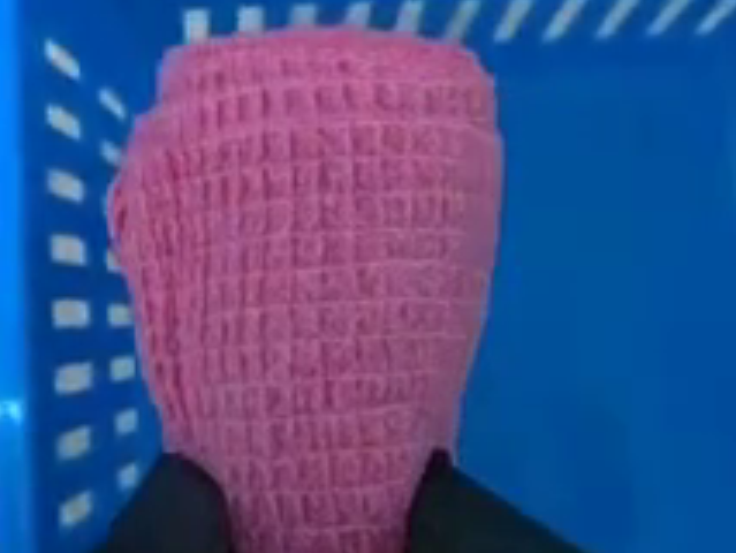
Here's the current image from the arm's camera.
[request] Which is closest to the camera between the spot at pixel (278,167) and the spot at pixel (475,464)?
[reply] the spot at pixel (278,167)
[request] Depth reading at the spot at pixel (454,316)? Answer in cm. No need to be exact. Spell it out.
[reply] ten centimetres
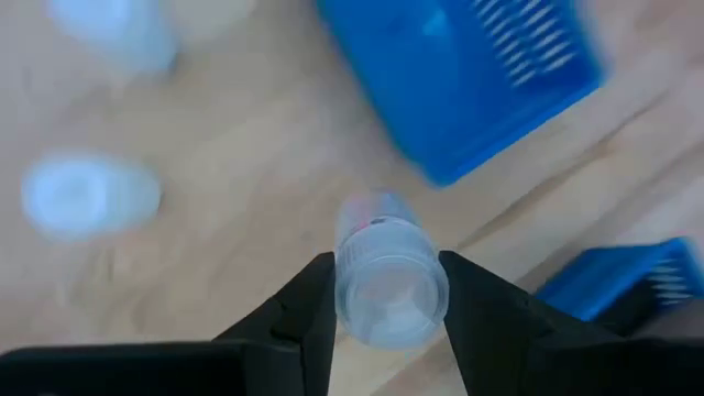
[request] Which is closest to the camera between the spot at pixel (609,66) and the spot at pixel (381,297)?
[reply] the spot at pixel (381,297)
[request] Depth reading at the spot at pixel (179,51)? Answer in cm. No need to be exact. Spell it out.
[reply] nineteen centimetres
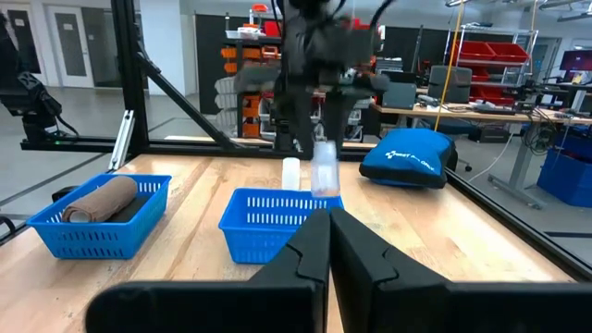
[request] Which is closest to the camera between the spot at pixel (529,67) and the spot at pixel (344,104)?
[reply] the spot at pixel (344,104)
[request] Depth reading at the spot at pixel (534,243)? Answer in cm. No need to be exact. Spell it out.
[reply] forty-four centimetres
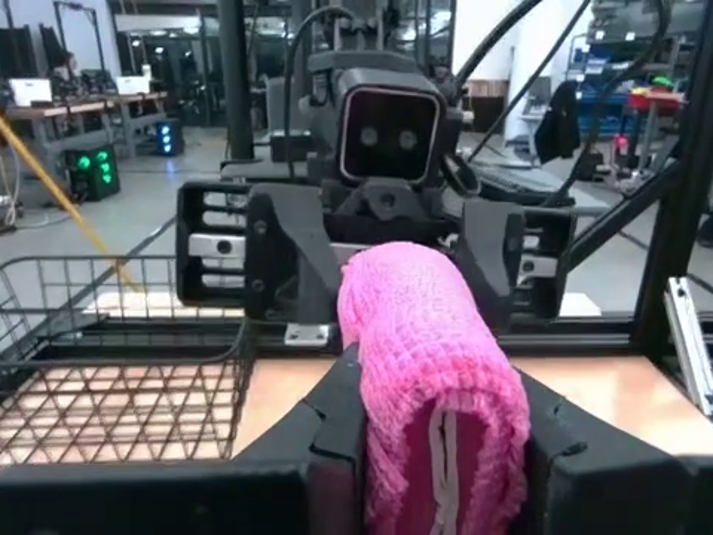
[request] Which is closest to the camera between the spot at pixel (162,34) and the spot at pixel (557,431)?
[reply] the spot at pixel (557,431)
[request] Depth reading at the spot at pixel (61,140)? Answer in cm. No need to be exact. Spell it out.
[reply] four hundred twenty-six centimetres
